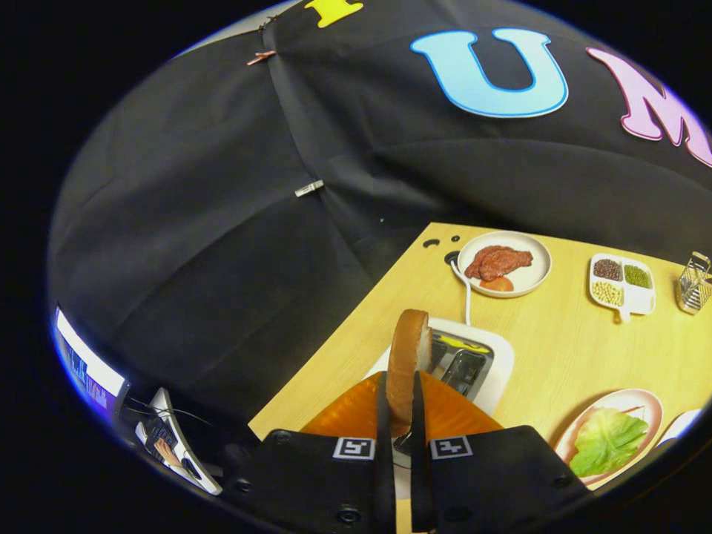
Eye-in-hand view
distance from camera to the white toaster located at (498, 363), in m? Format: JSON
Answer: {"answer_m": 0.17}
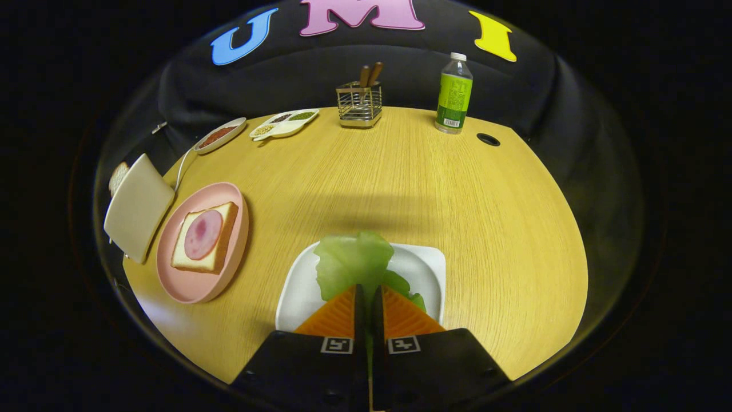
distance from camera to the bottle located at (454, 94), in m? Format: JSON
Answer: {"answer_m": 0.26}
